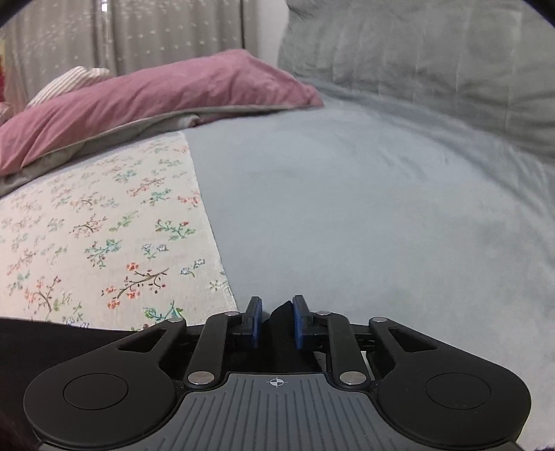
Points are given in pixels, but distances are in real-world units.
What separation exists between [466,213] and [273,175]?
0.770 ft

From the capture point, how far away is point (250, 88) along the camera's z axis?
1.911 ft

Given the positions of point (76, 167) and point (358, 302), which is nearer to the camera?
point (358, 302)

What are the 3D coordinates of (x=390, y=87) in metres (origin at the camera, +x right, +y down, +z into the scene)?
(0.293, -0.414, 0.568)

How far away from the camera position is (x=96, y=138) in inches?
18.64

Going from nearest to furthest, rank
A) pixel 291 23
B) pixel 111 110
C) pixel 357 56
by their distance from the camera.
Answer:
pixel 111 110 < pixel 357 56 < pixel 291 23

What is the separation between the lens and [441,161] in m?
0.353

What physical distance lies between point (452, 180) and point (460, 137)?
18.7 centimetres

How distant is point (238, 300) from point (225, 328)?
0.082 m

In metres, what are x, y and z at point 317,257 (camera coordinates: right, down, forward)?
(0.027, 0.013, 0.195)

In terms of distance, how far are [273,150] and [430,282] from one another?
30.3 centimetres

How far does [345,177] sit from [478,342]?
237mm

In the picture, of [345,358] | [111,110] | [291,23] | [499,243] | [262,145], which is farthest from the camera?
[291,23]

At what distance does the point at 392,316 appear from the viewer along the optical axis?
0.147 m

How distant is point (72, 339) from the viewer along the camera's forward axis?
122 millimetres

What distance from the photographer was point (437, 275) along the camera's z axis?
0.172 m

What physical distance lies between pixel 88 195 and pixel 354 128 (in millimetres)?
496

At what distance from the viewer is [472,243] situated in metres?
0.198

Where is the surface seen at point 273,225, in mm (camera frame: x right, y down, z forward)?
(-7, -14, 229)

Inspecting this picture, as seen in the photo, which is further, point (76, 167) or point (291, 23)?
point (291, 23)

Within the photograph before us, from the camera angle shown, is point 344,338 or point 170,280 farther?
point 170,280

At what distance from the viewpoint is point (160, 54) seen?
5.102ft

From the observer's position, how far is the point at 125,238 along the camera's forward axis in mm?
217
